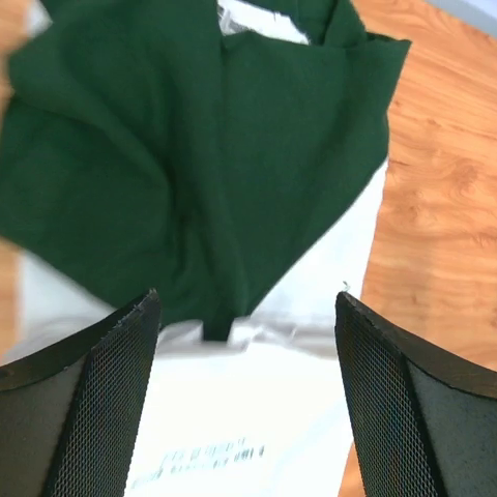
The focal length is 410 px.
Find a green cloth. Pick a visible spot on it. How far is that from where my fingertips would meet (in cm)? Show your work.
Where the fingertips would meet: at (246, 307), depth ≈ 14.9 cm
Green cloth: at (176, 157), depth ≈ 22.3 cm
Forward = object depth - fingertip depth = 22.3 - 14.9 = 7.4 cm
Right of the fingertips ≈ -3.9 cm
Down from the fingertips ≈ -7.2 cm
Straight-line distance = sqrt(forward^2 + right^2 + down^2) = sqrt(7.4^2 + (-3.9)^2 + (-7.2)^2) = 11.0 cm
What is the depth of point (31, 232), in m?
0.199
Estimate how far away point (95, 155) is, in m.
0.204
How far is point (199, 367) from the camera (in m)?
0.223
